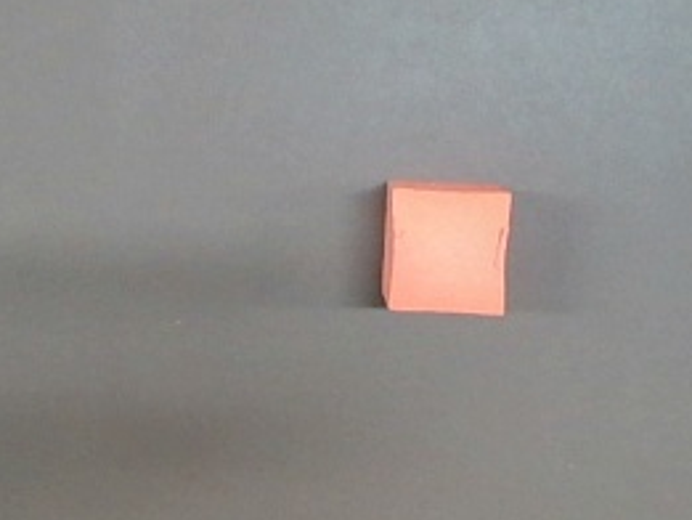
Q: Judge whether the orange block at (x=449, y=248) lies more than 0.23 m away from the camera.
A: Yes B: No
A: A
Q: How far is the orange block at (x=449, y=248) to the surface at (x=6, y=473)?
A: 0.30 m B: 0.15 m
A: A
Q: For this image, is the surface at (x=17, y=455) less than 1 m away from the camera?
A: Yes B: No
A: A
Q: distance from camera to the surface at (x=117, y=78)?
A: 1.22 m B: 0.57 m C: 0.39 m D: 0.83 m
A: B
